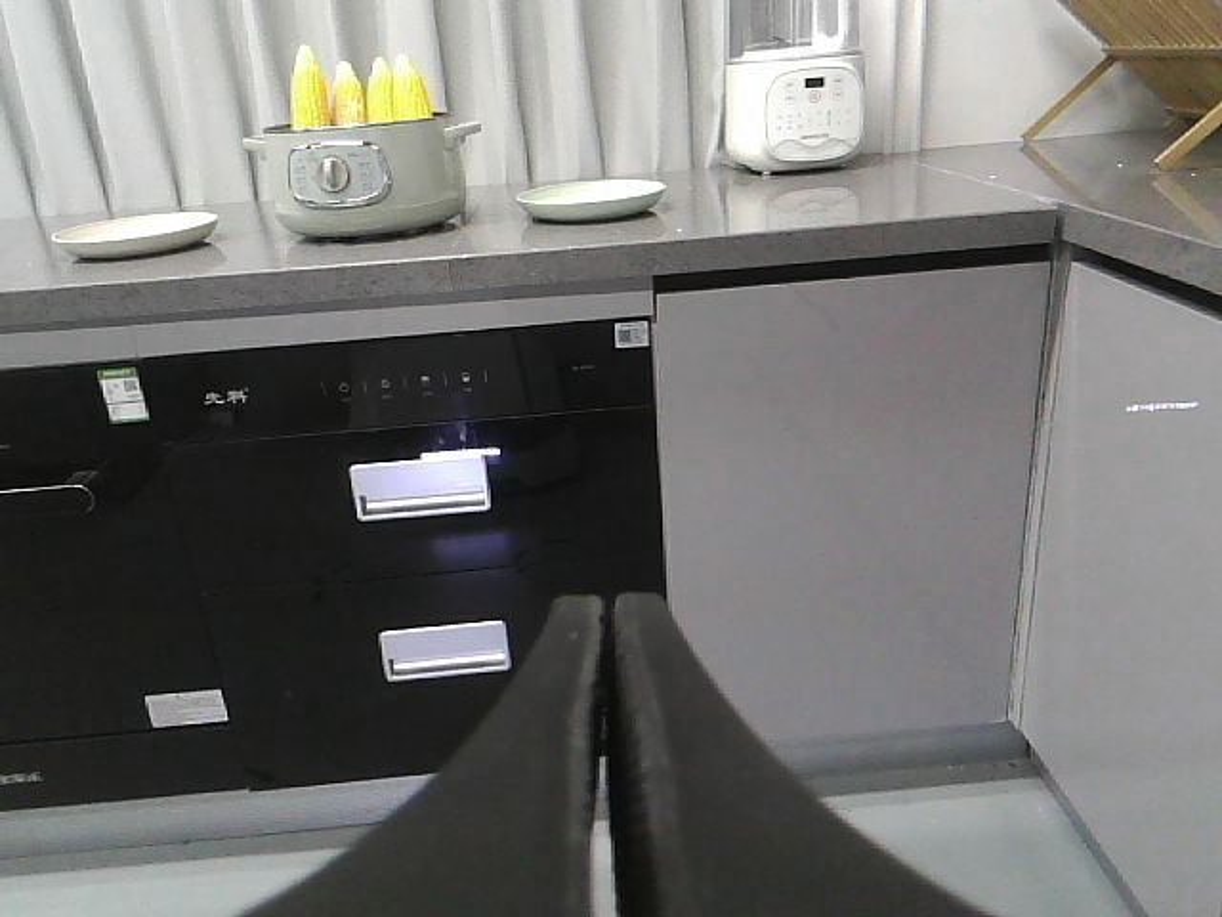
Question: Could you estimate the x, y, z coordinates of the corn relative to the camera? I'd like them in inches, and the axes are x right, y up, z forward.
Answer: [-13.4, 17.6, 50.2]

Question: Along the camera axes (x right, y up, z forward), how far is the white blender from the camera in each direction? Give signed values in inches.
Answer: [10.8, 19.9, 55.4]

